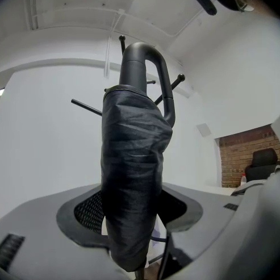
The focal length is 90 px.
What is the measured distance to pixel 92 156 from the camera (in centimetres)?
48.4

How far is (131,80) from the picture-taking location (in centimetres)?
8.3

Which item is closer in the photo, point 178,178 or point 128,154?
point 128,154

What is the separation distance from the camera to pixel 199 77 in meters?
1.224

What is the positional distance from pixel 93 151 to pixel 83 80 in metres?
0.629

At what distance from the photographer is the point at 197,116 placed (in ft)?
4.094

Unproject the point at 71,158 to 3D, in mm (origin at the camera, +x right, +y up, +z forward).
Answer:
(-411, -114, 422)

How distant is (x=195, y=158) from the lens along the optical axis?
99.9 cm

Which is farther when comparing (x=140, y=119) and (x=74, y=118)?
(x=74, y=118)

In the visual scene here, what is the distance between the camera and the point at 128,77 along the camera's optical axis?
82mm

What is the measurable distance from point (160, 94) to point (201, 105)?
812 mm

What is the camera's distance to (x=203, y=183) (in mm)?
1019

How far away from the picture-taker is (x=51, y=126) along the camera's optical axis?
0.391m

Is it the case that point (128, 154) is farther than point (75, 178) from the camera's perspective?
No

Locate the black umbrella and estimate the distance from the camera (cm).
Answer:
(130,152), 7.0 cm

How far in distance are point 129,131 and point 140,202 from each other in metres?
0.068

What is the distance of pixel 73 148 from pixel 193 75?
2174 millimetres

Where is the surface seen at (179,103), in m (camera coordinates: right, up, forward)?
(0.563, 0.504, 1.106)
